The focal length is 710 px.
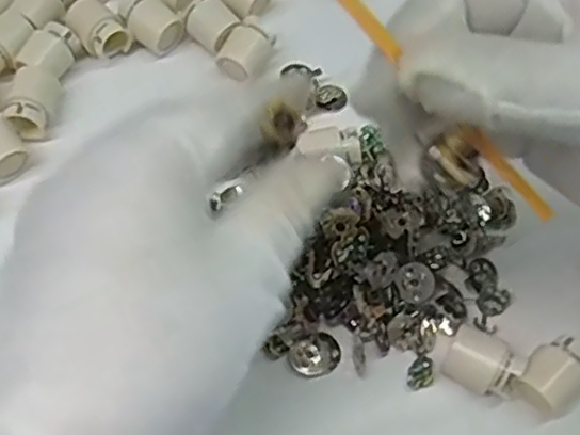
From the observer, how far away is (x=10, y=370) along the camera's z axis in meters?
0.15

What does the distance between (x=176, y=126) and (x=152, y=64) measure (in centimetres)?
16.5

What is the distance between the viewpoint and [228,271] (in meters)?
0.17

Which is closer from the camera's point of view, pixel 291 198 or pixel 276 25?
pixel 291 198

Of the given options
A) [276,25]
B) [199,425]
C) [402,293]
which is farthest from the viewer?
[276,25]

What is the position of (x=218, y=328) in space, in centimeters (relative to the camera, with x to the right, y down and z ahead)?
(-1.7, 2.6, 16.3)

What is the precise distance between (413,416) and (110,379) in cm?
15.2

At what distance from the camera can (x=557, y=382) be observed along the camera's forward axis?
0.25 metres

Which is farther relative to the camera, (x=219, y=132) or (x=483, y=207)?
(x=483, y=207)

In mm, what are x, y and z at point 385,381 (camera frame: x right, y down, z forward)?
(36, 62, 271)

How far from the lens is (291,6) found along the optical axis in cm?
35.3

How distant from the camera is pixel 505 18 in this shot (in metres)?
0.19

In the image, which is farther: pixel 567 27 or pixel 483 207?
pixel 483 207

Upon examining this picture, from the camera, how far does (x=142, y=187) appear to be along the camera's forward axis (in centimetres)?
16.5

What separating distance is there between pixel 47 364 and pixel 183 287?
33 millimetres

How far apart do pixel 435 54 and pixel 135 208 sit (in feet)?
0.27

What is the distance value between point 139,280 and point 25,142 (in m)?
0.18

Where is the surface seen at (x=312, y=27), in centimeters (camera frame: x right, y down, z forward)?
(1.1, -9.4, 35.0)

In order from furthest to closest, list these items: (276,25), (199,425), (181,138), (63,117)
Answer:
(276,25) > (63,117) > (181,138) > (199,425)

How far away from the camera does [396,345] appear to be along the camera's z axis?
0.28 meters

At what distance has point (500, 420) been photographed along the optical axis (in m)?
0.27

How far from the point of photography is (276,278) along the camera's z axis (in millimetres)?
181

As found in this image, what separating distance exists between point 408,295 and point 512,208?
62 mm
